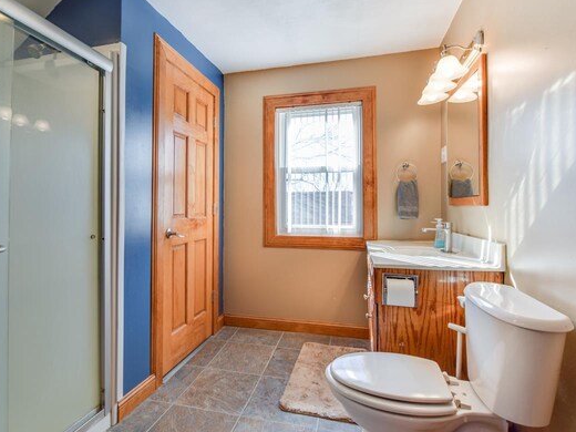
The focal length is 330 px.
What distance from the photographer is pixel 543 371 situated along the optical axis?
101 centimetres

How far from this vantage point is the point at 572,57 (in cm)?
105

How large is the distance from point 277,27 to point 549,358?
89.2 inches

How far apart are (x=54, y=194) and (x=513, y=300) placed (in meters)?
1.80

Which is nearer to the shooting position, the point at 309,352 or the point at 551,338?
the point at 551,338

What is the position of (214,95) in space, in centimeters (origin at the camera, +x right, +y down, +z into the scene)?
(-64, -103, 278)

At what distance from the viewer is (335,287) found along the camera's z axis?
284 cm

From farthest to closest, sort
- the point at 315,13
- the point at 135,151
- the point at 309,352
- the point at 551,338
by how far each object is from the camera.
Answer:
the point at 309,352 → the point at 315,13 → the point at 135,151 → the point at 551,338

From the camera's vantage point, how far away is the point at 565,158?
1089 mm

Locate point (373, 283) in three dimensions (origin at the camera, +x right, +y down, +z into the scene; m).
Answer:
(0.43, 0.34, 1.73)

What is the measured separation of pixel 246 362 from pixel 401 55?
263 centimetres

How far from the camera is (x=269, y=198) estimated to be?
2.93 meters

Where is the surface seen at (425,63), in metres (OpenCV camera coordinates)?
(1.08, -1.20, 2.67)

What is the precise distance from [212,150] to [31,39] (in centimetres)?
157

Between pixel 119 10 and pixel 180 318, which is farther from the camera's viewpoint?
pixel 180 318

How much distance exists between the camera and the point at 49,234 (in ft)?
4.38

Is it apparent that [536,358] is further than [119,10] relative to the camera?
No

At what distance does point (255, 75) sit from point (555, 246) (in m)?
2.55

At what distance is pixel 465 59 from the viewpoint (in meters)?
1.98

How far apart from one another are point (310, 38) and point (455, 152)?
4.24 feet

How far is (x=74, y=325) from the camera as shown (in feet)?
4.83

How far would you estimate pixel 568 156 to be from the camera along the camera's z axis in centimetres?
107

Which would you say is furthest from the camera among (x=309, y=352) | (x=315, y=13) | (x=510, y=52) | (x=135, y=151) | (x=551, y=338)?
(x=309, y=352)
